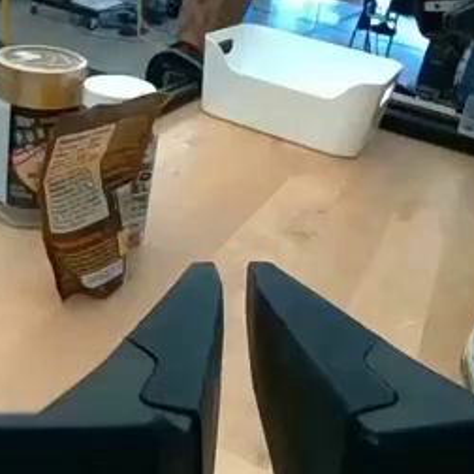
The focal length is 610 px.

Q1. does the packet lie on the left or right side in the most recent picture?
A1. left

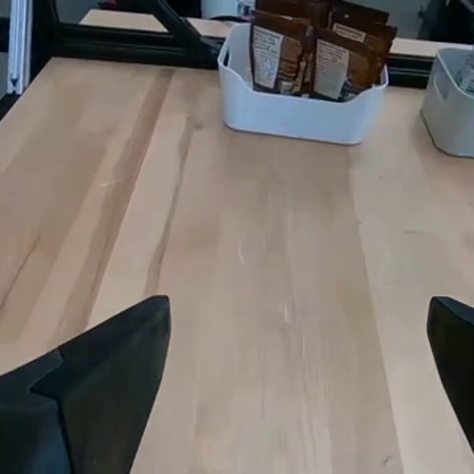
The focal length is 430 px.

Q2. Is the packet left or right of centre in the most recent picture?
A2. right

